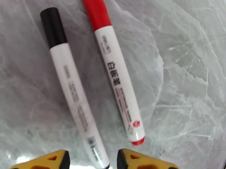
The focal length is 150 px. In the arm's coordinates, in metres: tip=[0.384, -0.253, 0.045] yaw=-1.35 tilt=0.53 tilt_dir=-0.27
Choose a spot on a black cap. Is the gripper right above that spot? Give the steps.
Black cap: pixel (53, 26)
Going straight down, the gripper lands at: (90, 142)
Error right in the image ≈ -0.028 m
Error up in the image ≈ 0.087 m
Image right, in the arm's axes = (cos(yaw), sin(yaw)) = (cos(-1.35), sin(-1.35)) = (0.219, -0.976)
Image up, in the arm's axes = (-sin(yaw), cos(yaw)) = (0.976, 0.219)
Move = error right × image right + error up × image up = -0.028 × (0.219, -0.976) + 0.087 × (0.976, 0.219) = (0.079, 0.046) m
New position = tip + move = (0.384, -0.253) + (0.079, 0.046) = (0.463, -0.207) m
Distance to move = √(0.079² + 0.046²) = 0.091 m
Lined up (within 0.02 m)? 0.091 ≥ 0.02, so no
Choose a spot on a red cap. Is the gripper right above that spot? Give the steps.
Red cap: pixel (95, 6)
Going straight down, the gripper lands at: (90, 142)
Error right in the image ≈ 0.003 m
Error up in the image ≈ 0.107 m
Image right, in the arm's axes = (cos(yaw), sin(yaw)) = (cos(-1.35), sin(-1.35)) = (0.219, -0.976)
Image up, in the arm's axes = (-sin(yaw), cos(yaw)) = (0.976, 0.219)
Move = error right × image right + error up × image up = 0.003 × (0.219, -0.976) + 0.107 × (0.976, 0.219) = (0.105, 0.021) m
New position = tip + move = (0.384, -0.253) + (0.105, 0.021) = (0.489, -0.232) m
Distance to move = √(0.105² + 0.021²) = 0.107 m
Lined up (within 0.02 m)? 0.107 ≥ 0.02, so no
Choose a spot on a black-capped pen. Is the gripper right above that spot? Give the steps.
Black-capped pen: pixel (74, 100)
Going straight down, the gripper lands at: (90, 142)
Error right in the image ≈ -0.011 m
Error up in the image ≈ 0.033 m
Image right, in the arm's axes = (cos(yaw), sin(yaw)) = (cos(-1.35), sin(-1.35)) = (0.219, -0.976)
Image up, in the arm's axes = (-sin(yaw), cos(yaw)) = (0.976, 0.219)
Move = error right × image right + error up × image up = -0.011 × (0.219, -0.976) + 0.033 × (0.976, 0.219) = (0.030, 0.018) m
New position = tip + move = (0.384, -0.253) + (0.030, 0.018) = (0.414, -0.235) m
Distance to move = √(0.030² + 0.018²) = 0.035 m
Lined up (within 0.02 m)? 0.035 ≥ 0.02, so no
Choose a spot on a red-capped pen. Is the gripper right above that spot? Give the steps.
Red-capped pen: pixel (118, 79)
Going straight down, the gripper lands at: (90, 142)
Error right in the image ≈ 0.022 m
Error up in the image ≈ 0.049 m
Image right, in the arm's axes = (cos(yaw), sin(yaw)) = (cos(-1.35), sin(-1.35)) = (0.219, -0.976)
Image up, in the arm's axes = (-sin(yaw), cos(yaw)) = (0.976, 0.219)
Move = error right × image right + error up × image up = 0.022 × (0.219, -0.976) + 0.049 × (0.976, 0.219) = (0.053, -0.011) m
New position = tip + move = (0.384, -0.253) + (0.053, -0.011) = (0.437, -0.264) m
Distance to move = √(0.053² + (-0.011)²) = 0.054 m
Lined up (within 0.02 m)? 0.054 ≥ 0.02, so no
